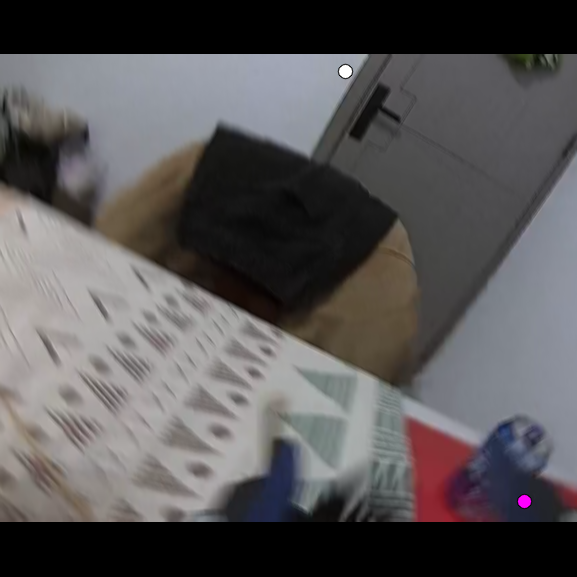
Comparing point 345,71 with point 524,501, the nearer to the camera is point 524,501.
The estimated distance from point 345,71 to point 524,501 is 162.5 cm.
